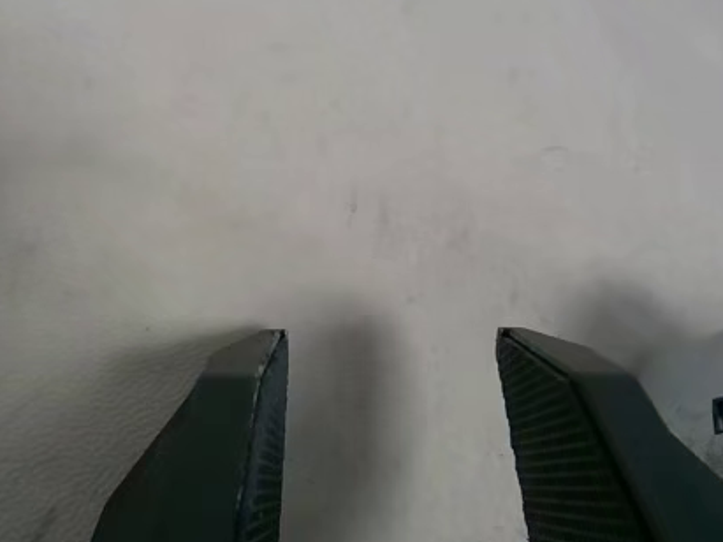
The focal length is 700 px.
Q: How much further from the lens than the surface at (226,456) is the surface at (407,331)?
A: 6 centimeters
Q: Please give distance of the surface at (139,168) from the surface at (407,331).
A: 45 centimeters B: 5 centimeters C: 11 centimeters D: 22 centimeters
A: B: 5 centimeters
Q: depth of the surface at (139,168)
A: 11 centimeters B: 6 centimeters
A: A: 11 centimeters
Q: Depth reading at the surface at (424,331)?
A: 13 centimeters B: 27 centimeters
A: A: 13 centimeters
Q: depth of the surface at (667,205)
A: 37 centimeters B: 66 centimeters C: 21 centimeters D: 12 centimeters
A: C: 21 centimeters
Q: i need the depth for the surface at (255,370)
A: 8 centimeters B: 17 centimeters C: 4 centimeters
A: A: 8 centimeters
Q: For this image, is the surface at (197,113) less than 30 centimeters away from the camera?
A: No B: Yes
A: B: Yes
